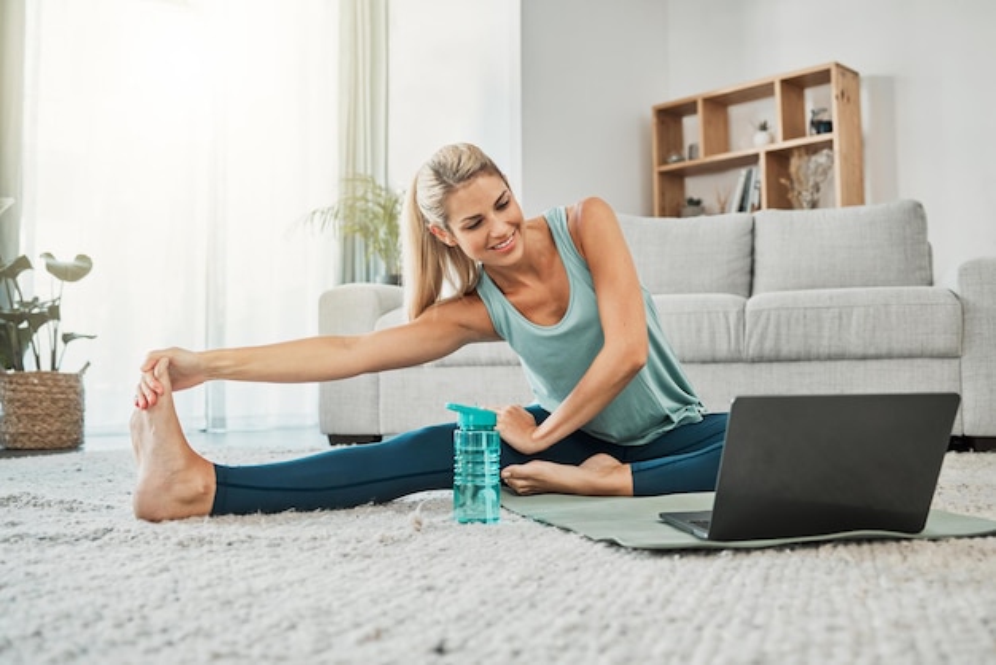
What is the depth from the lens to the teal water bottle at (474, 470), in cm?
142.6
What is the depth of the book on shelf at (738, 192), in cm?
518.4
